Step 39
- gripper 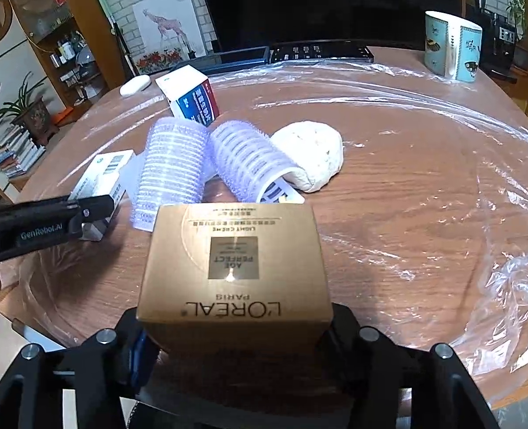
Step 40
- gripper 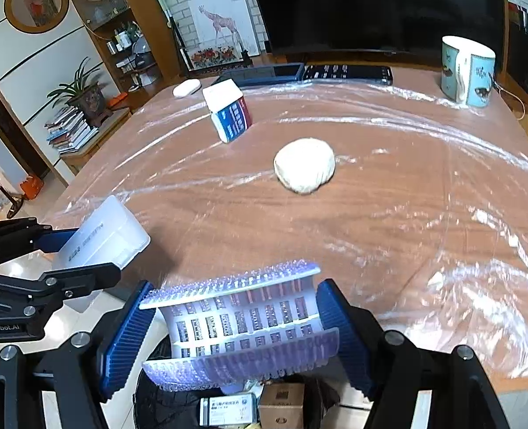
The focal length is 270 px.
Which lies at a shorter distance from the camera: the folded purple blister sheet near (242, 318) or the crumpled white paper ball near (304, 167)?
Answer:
the folded purple blister sheet
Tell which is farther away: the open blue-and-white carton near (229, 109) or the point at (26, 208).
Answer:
the point at (26, 208)
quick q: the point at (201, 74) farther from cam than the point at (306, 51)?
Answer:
yes
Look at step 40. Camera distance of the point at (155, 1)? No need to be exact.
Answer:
about 1316 millimeters
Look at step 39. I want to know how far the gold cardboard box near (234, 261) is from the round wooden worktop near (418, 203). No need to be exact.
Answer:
about 137 millimeters
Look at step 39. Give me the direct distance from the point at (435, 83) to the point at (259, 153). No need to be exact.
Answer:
about 268 millimeters
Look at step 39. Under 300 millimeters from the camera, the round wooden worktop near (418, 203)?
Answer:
yes
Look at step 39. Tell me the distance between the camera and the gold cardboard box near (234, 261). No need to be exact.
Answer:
about 80 millimeters
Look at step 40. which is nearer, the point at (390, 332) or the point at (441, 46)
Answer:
the point at (390, 332)
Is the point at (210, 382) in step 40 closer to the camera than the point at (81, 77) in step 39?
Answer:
yes
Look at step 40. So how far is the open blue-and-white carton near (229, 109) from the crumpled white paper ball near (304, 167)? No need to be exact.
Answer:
about 135 millimeters
